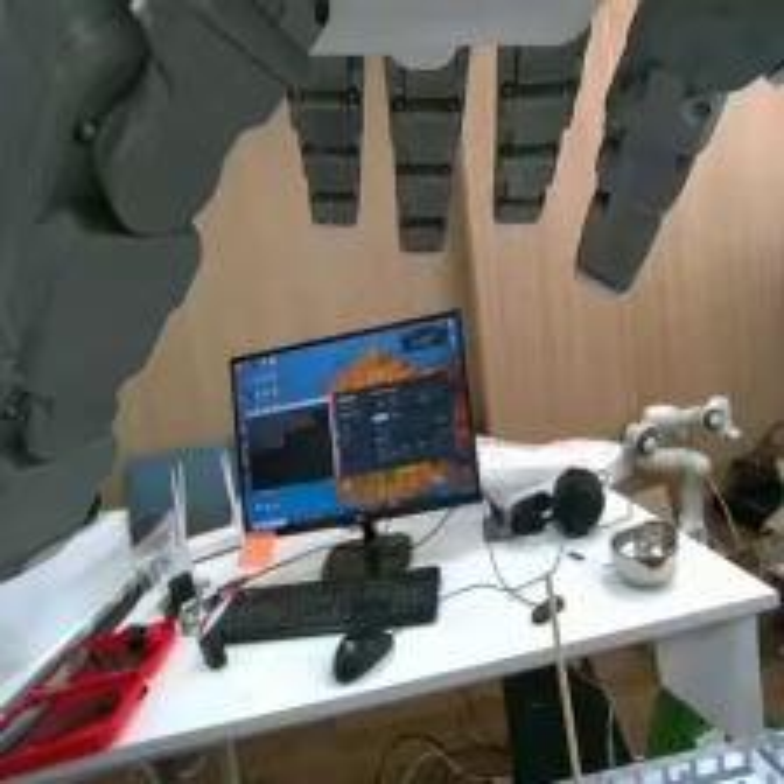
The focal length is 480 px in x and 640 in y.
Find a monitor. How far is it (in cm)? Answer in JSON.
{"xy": [358, 428], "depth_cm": 109.0}
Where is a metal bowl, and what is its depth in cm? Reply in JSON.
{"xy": [645, 558], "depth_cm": 80.8}
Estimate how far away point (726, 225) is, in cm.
277.1
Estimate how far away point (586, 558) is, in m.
0.936
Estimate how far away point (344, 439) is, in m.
1.093
